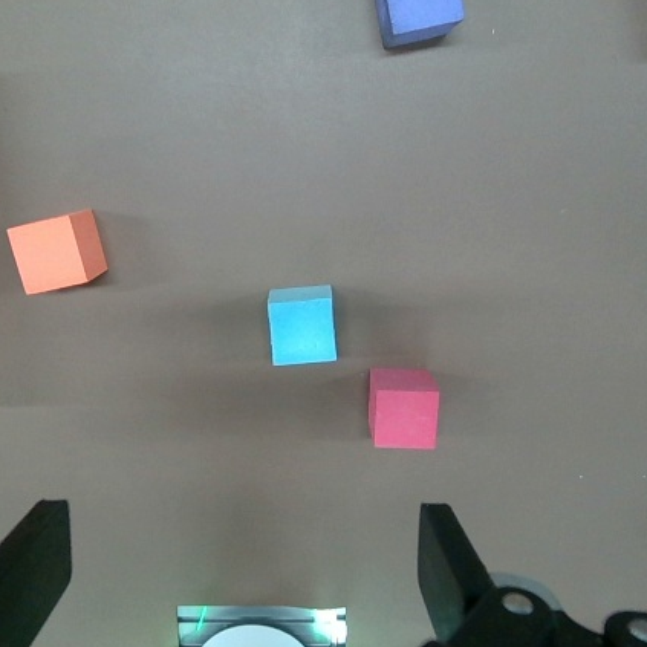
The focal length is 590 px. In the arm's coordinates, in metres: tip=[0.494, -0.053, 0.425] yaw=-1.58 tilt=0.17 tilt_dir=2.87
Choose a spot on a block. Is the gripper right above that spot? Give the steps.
Block: at (57, 251)
Going straight down, the gripper lands at: (293, 244)
Error right in the picture ≈ -0.207 m
Error up in the picture ≈ 0.008 m
Picture right, in the arm's axes = (cos(yaw), sin(yaw)) = (cos(-1.58), sin(-1.58)) = (-0.009, -1.000)
Picture up, in the arm's axes = (-sin(yaw), cos(yaw)) = (1.000, -0.009)
Move = error right × picture right + error up × picture up = -0.207 × (-0.009, -1.000) + 0.008 × (1.000, -0.009) = (0.010, 0.207) m
New position = tip + move = (0.494, -0.053) + (0.010, 0.207) = (0.504, 0.154) m
Distance to move = √(0.010² + 0.207²) = 0.207 m
Lined up (within 0.02 m)? 0.207 ≥ 0.02, so no
